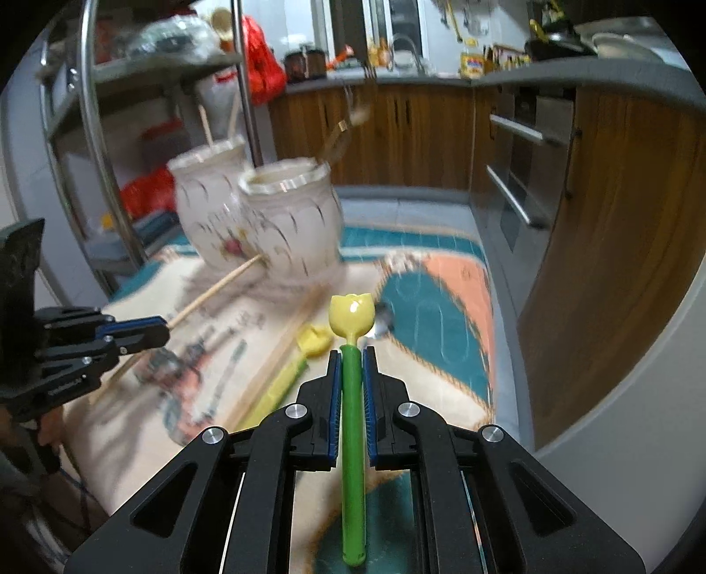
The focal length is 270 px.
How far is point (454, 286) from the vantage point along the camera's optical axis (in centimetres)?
22.9

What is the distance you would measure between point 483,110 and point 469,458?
1.400m

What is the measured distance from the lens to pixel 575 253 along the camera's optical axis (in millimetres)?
380

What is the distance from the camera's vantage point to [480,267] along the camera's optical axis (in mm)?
251

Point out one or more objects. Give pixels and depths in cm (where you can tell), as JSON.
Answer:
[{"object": "metal rack", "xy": [88, 133]}, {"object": "oven", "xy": [521, 190], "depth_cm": 65.2}]

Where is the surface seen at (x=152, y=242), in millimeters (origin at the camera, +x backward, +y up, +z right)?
(-487, 114, -459)

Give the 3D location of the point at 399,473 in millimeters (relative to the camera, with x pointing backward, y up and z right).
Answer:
(-120, -97, 25)

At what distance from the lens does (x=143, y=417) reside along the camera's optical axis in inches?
5.66

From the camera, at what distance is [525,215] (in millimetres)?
565

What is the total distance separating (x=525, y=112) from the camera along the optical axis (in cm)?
52.6

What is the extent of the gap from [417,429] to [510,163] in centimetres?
94.9

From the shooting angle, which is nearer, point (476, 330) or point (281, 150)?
point (476, 330)

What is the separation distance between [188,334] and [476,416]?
23.7 centimetres

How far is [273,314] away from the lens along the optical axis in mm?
225

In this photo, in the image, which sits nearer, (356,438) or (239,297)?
(356,438)

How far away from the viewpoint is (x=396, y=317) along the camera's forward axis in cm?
21.0

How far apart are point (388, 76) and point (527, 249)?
46.24 inches

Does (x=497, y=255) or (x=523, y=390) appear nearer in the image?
(x=523, y=390)
